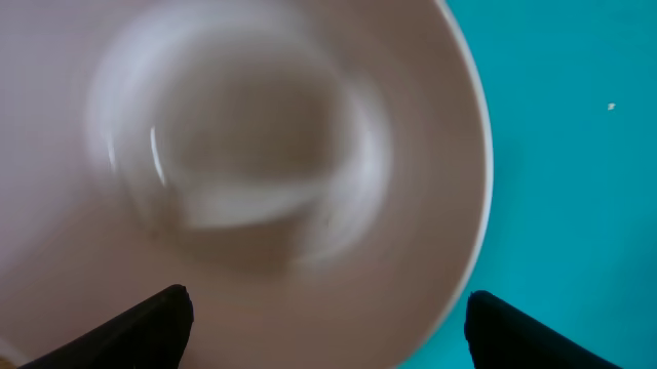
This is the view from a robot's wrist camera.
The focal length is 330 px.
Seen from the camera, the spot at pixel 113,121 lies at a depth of 11 centimetres.
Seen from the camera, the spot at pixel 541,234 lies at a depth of 12 centimetres.
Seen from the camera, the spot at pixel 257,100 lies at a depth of 11 centimetres.
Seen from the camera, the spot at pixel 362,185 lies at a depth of 12 centimetres.
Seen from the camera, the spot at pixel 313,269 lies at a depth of 12 centimetres.
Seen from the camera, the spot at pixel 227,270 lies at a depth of 13 centimetres.
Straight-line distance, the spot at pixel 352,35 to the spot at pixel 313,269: 8 centimetres.
